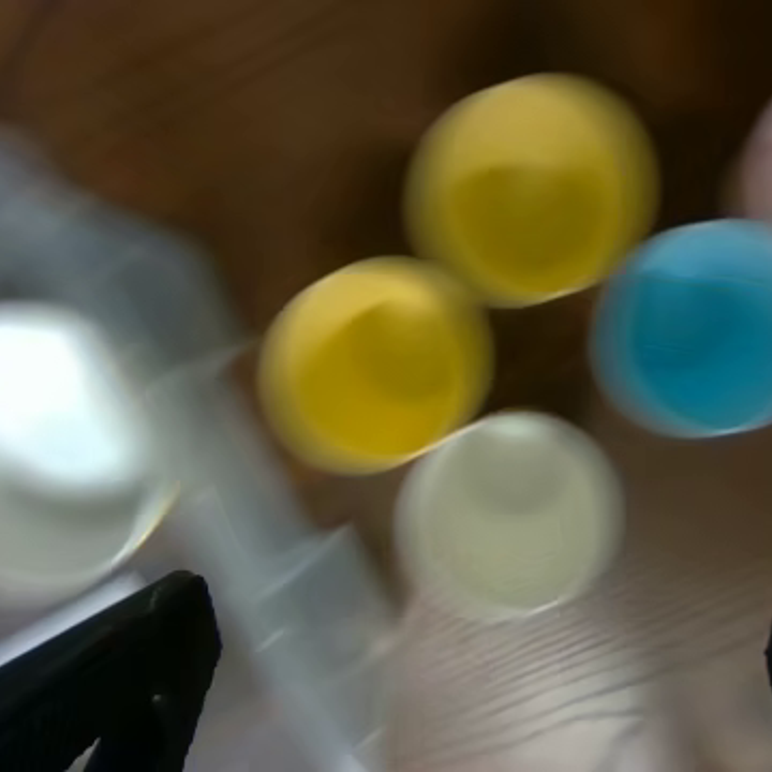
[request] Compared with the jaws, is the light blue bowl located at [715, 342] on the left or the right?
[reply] right
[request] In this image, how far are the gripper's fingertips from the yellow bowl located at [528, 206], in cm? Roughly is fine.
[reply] 21 centimetres
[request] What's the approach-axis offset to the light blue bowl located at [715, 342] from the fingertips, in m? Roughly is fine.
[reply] 0.18 metres
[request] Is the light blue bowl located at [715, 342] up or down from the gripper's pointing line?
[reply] down
